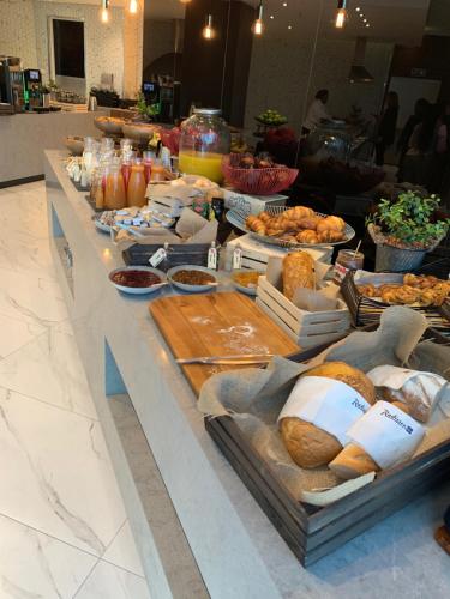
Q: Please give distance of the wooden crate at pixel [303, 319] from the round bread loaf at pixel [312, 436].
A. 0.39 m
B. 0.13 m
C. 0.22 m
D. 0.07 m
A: A
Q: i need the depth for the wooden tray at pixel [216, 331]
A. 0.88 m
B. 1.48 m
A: B
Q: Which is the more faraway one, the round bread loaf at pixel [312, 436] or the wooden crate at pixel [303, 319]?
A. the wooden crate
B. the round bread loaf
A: A
